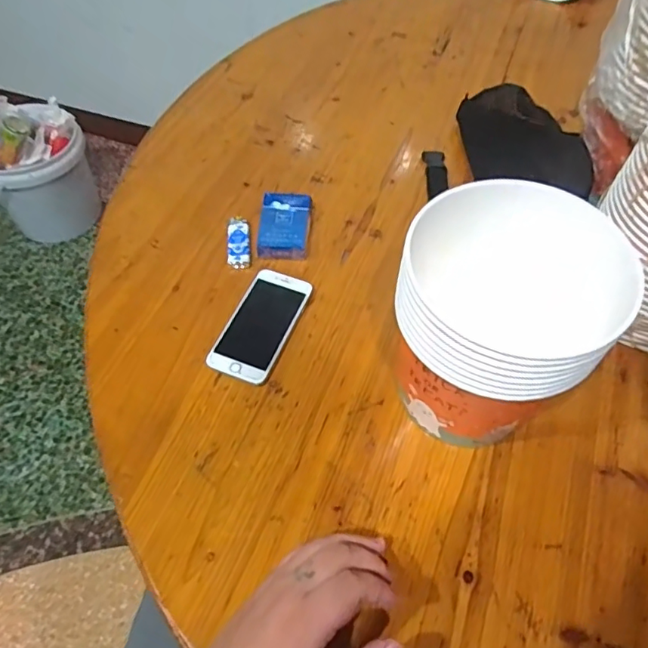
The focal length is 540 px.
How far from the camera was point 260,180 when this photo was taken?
0.697 m

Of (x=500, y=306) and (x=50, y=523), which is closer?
(x=500, y=306)

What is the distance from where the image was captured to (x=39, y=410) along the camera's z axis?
52.40 inches

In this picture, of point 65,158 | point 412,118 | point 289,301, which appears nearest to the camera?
point 289,301

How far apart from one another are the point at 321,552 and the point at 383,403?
17.7 centimetres

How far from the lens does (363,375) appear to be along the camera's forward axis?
0.544 meters

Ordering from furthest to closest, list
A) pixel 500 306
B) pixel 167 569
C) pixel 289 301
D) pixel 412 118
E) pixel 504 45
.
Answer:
pixel 504 45
pixel 412 118
pixel 289 301
pixel 167 569
pixel 500 306

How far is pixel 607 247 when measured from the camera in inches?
15.20

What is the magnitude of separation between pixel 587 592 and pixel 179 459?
35.9 centimetres

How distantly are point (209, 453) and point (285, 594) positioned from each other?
163mm

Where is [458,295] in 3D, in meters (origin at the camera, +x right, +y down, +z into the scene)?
(0.094, -0.020, 0.379)

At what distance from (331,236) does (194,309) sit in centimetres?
18.5

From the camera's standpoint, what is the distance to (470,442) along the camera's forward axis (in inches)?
19.71

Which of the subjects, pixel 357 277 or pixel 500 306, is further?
pixel 357 277

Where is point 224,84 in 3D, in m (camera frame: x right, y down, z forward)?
(-0.147, -0.353, 0.797)

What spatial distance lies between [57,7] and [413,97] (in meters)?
1.210

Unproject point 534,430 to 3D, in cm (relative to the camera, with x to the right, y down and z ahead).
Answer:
(20.1, 10.1, 51.6)

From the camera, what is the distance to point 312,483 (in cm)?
48.1

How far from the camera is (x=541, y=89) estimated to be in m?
0.817

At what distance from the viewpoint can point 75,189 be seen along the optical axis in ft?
5.174

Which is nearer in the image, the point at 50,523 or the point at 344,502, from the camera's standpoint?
the point at 344,502

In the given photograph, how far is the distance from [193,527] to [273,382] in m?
0.150

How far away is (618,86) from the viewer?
1.811 feet
